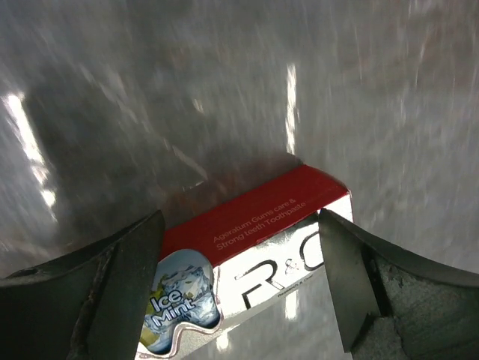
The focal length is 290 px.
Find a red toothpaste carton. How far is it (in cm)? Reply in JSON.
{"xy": [247, 253], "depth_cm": 14.5}
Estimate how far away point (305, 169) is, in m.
0.183
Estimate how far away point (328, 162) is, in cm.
19.8
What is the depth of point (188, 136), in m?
0.150
